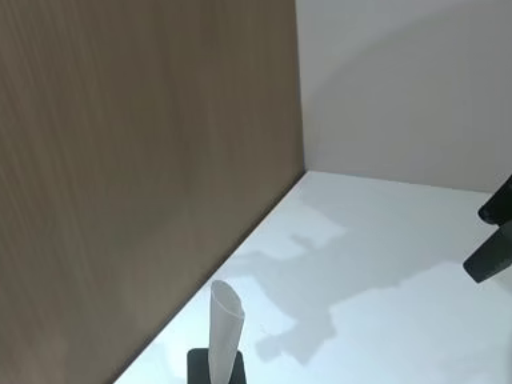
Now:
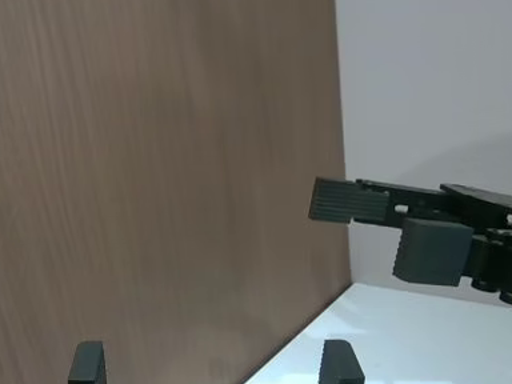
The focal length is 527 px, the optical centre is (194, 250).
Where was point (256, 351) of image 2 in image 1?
[213, 253]
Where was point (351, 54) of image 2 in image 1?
out of view
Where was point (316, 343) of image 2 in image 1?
[274, 238]
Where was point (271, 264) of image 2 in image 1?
[224, 160]
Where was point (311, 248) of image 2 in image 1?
[265, 138]
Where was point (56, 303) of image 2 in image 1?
out of view
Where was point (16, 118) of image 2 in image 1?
out of view
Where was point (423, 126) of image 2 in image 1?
out of view
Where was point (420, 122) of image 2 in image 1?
out of view
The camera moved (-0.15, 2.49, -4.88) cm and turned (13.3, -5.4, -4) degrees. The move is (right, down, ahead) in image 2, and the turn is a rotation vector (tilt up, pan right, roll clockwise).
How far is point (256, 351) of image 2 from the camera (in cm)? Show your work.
Match in image 1: (213, 253)
Lens distortion: small
With the camera's turn undone = (213, 253) rotated by (-13.3, 5.4, 4) degrees = (260, 381)
Shift in y = 381 - 351 = 30 px
Pixels from centre = 381 - 250 = 131 px
Depth = (focal length × move down - pixels from centre × move ahead) / shift = (527 × 2.49 - 131 × (-4.88)) / 30 = (1312.23 - (-639.28)) / 30 = 1951.51 / 30 = 65.1 cm
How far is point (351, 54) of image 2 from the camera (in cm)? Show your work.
Match in image 1: out of view, so can't triangulate
Depth by eye ≈ 70.3 cm
